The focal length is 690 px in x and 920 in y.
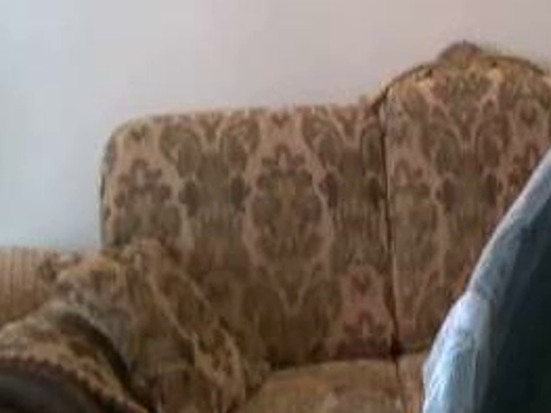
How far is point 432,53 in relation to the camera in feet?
6.858

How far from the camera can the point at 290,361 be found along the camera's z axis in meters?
1.781

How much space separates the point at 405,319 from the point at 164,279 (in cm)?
62.4

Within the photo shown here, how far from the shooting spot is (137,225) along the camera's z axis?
1.857 metres

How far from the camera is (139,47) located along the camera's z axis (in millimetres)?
2169

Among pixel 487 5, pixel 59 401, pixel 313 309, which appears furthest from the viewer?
pixel 487 5

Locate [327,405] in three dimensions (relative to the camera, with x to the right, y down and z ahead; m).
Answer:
(0.115, 0.322, 1.466)

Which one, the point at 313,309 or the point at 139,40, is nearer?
the point at 313,309

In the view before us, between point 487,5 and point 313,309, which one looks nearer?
point 313,309

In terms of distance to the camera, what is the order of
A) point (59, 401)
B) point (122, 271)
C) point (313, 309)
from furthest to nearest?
point (313, 309) → point (122, 271) → point (59, 401)

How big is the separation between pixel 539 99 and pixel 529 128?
7.3 centimetres

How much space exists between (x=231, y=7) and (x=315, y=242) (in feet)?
2.159

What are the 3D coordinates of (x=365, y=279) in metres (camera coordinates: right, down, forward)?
(0.241, 0.145, 1.793)

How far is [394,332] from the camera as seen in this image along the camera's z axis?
1774 millimetres

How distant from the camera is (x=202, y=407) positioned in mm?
1432

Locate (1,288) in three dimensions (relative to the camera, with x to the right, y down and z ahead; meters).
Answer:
(-0.651, 0.152, 1.798)

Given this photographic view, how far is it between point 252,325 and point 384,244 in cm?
38.1

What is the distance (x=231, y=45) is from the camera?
214.5 cm

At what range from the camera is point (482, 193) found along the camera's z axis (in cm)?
178.3

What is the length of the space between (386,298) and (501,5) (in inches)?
32.38

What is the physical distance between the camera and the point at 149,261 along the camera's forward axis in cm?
159.4

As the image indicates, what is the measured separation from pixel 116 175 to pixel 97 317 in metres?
0.495
